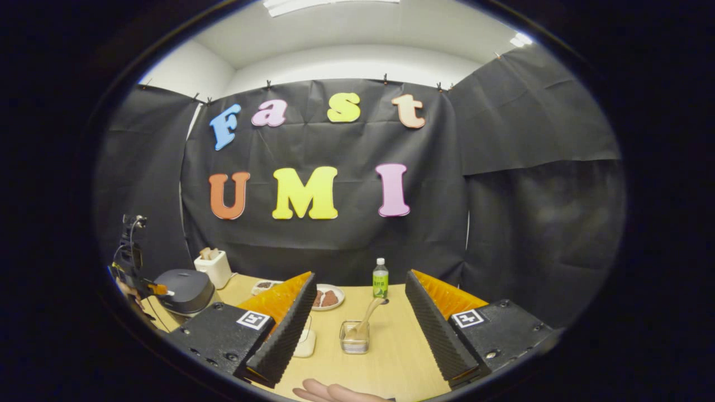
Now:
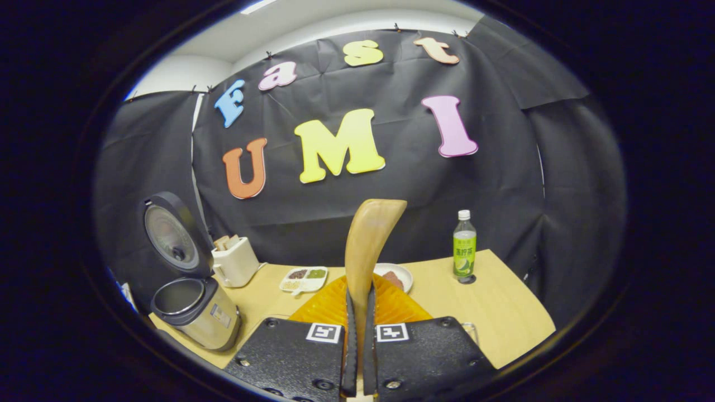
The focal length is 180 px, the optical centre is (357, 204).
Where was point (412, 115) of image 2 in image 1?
[366, 178]
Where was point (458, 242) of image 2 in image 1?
[375, 277]
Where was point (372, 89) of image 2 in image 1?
[341, 149]
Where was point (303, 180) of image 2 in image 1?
[274, 216]
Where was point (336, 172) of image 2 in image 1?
[300, 215]
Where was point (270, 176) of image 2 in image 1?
[248, 206]
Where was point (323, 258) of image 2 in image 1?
[283, 276]
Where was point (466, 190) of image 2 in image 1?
[396, 240]
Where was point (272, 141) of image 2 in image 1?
[254, 177]
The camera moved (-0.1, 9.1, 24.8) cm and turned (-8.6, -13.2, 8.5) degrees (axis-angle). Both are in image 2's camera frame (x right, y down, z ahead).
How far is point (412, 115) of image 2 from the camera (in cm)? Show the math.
In image 1: (366, 178)
Lens distortion: too large to triangulate
Depth by eye ≈ 60.5 cm
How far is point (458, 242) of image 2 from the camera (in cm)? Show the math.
In image 1: (375, 277)
Lens distortion: too large to triangulate
Depth by eye ≈ 39.3 cm
